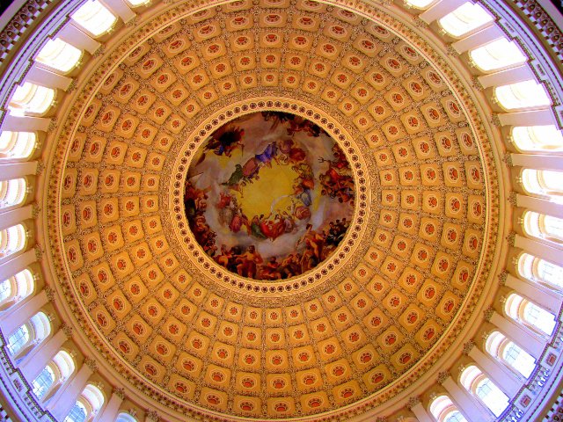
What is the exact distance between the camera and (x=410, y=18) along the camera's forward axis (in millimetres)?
19094

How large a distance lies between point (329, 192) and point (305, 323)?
24.3 feet

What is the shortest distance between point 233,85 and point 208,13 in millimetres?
5060

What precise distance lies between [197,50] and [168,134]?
195 inches

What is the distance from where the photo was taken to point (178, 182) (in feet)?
93.4

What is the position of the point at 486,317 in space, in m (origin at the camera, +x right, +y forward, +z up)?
(8.79, 22.92, -4.58)

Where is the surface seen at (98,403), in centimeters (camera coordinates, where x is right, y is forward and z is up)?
(-762, 2223, -798)

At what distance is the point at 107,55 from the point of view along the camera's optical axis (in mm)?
19938

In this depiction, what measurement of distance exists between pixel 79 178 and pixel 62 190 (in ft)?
4.61

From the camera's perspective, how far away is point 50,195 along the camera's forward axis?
21688 millimetres

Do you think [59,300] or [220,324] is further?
[220,324]

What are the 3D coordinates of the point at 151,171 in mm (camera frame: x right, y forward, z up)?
(-6707, 27672, 2023)

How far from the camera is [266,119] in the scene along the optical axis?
2922 cm

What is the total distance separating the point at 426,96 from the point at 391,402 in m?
14.1

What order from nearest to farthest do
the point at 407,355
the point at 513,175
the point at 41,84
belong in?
the point at 41,84 → the point at 513,175 → the point at 407,355

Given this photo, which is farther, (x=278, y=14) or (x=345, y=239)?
(x=345, y=239)

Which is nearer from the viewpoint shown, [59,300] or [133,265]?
[59,300]

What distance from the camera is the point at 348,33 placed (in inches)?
931

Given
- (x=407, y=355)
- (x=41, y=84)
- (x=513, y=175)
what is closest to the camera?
(x=41, y=84)

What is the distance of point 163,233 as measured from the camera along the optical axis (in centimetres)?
2841

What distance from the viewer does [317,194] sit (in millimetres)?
30906

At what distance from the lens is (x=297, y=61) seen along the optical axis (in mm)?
26031

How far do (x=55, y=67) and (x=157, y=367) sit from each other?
48.6 feet
